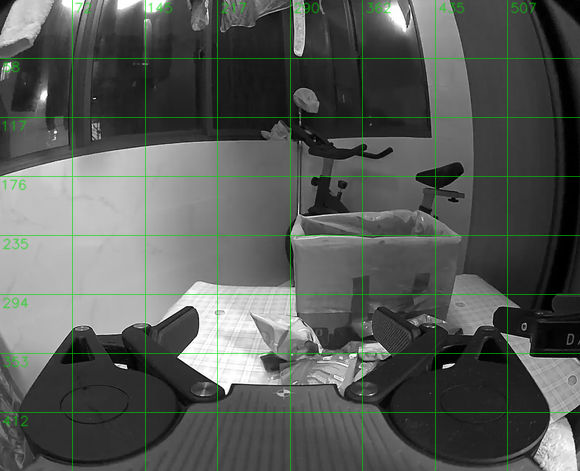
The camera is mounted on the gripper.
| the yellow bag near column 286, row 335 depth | 41.4 cm. |
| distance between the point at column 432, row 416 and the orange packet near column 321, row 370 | 34.2 cm. |
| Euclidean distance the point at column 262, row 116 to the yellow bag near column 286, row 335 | 150.5 cm. |
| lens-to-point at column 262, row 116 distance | 157.6 cm. |
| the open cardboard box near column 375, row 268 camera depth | 42.2 cm. |
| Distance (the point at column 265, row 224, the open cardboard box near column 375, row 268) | 117.7 cm. |
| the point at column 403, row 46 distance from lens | 113.5 cm. |
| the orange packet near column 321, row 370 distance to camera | 35.5 cm. |
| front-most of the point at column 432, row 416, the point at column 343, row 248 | The point at column 432, row 416. |
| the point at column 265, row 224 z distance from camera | 155.9 cm. |
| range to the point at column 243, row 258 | 147.3 cm. |
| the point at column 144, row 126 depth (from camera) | 108.3 cm. |
